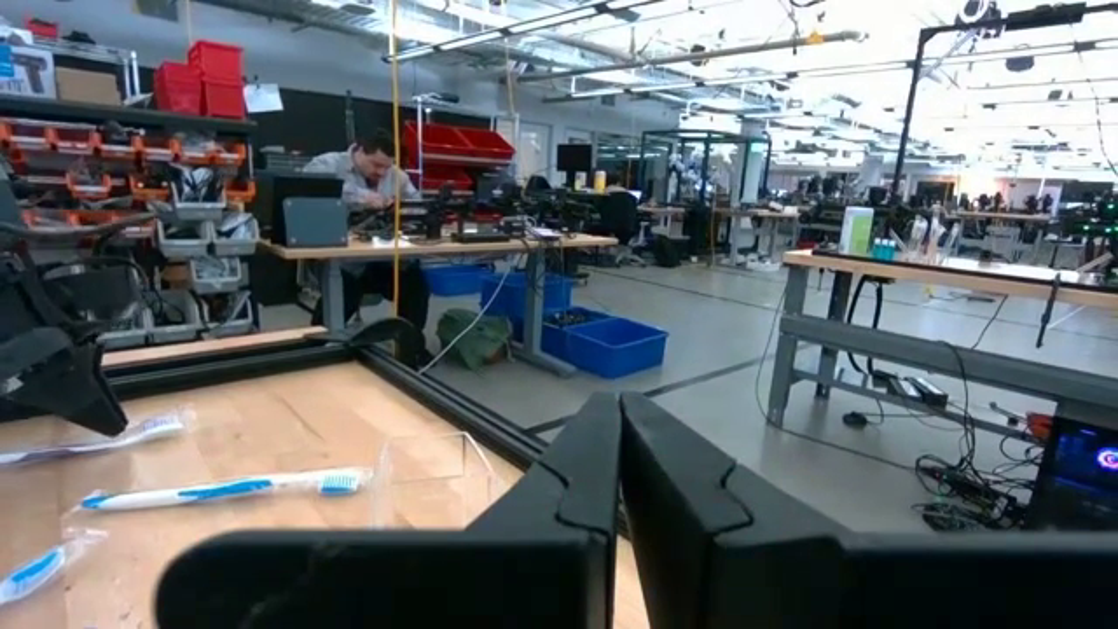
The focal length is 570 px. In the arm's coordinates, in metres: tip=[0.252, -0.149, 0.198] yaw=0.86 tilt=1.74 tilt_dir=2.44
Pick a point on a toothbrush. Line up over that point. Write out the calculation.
Toothbrush: pixel (339, 481)
Spot straight below the gripper: below the picture
Offset right in the picture ≈ -0.176 m
Offset up in the picture ≈ 0.304 m
Picture right, in the arm's axes = (cos(yaw), sin(yaw)) = (cos(0.86), sin(0.86)) = (0.652, 0.758)
Picture up, in the arm's axes = (-sin(yaw), cos(yaw)) = (-0.758, 0.652)
Move = offset right × picture right + offset up × picture up = -0.176 × (0.652, 0.758) + 0.304 × (-0.758, 0.652) = (-0.345, 0.065) m
Goal = tip + move = (0.252, -0.149) + (-0.345, 0.065) = (-0.093, -0.084) m
Length of the move = √((-0.345)² + 0.065²) = 0.351 m
Lined up to begin with (within 0.02 m)? 0.351 ≥ 0.02, so no
